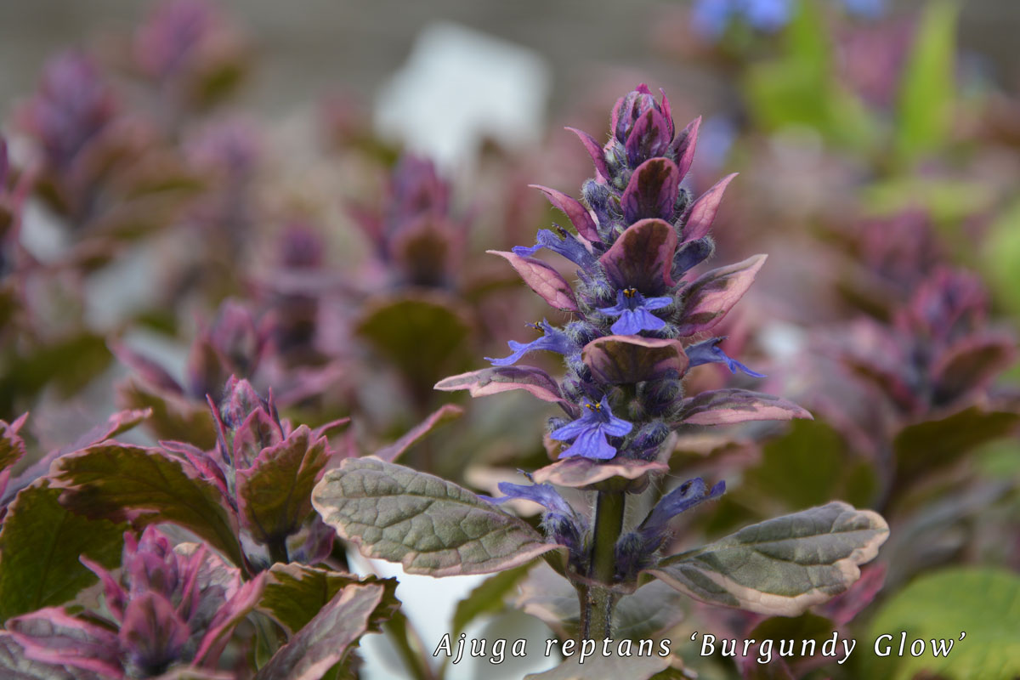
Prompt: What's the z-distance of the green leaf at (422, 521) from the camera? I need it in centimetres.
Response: approximately 24.7 cm

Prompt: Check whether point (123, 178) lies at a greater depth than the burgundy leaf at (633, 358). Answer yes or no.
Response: yes

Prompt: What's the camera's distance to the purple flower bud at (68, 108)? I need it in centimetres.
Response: approximately 43.4 cm

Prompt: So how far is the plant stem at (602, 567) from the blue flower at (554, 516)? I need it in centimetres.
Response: approximately 1.3 cm

